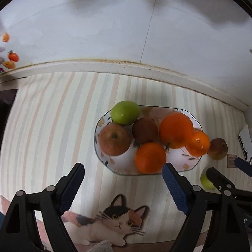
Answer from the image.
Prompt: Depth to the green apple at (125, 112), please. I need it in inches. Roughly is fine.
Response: 9

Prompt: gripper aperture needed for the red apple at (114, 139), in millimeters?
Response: 62

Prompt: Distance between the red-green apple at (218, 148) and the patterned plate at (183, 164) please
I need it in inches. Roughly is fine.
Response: 4

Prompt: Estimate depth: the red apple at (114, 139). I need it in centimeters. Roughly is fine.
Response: 21

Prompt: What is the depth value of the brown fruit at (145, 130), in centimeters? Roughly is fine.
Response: 23

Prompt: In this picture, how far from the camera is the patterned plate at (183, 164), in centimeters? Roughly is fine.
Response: 26

